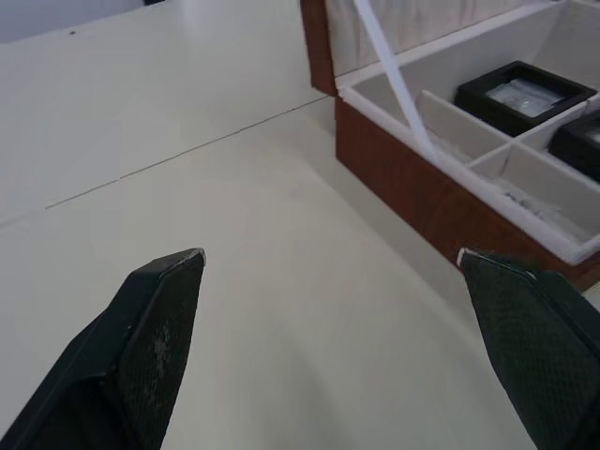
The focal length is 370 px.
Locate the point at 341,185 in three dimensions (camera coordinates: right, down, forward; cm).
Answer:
(3.0, -2.8, 26.0)

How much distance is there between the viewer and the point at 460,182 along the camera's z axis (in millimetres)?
178

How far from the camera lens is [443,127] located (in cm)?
26.7

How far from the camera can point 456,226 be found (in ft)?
0.631

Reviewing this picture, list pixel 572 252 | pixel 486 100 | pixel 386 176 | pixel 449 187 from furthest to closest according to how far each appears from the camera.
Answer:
pixel 486 100 → pixel 386 176 → pixel 449 187 → pixel 572 252

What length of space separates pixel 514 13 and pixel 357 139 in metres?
0.183

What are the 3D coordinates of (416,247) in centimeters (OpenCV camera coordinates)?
(7.0, 1.3, 22.0)

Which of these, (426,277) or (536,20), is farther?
(536,20)

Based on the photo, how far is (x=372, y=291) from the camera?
0.667 ft

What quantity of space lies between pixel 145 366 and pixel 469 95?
292 mm

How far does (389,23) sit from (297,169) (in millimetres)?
116

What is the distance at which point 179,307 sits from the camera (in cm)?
8.1

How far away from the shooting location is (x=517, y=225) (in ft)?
0.520

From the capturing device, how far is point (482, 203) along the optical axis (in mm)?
170

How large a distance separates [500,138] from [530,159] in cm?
2.3

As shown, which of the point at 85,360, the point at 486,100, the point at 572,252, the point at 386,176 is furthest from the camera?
the point at 486,100

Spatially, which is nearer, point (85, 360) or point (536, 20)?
point (85, 360)

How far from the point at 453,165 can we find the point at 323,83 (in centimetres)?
10.8

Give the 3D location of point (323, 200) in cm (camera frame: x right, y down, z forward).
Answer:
(1.7, -1.7, 25.2)

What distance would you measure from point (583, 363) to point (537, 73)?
0.991 feet

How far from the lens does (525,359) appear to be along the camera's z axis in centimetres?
7.3

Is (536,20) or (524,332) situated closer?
(524,332)

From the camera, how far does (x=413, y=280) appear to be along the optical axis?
0.206 m
